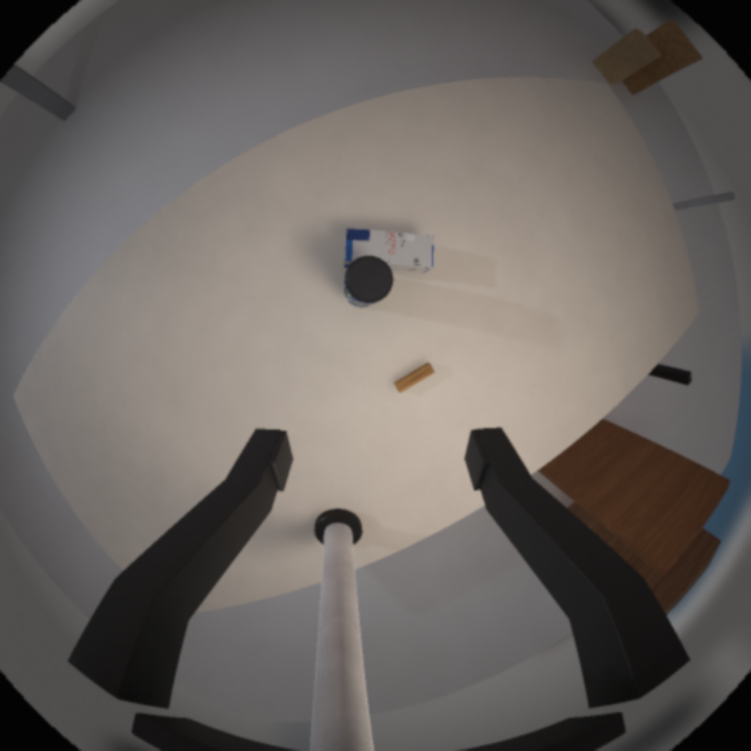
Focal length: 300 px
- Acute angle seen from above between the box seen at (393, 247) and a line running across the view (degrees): 2
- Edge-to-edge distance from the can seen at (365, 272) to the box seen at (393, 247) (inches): 0.3
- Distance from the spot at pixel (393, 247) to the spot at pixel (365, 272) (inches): 4.2
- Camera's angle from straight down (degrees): 13
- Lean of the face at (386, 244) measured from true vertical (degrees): 90
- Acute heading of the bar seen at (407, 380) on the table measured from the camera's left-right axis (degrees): 30
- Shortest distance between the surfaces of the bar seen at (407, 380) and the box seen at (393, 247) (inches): 5.6
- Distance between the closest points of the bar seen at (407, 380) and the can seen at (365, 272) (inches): 4.8
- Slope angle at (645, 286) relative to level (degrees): 0
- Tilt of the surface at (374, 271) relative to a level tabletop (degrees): 0
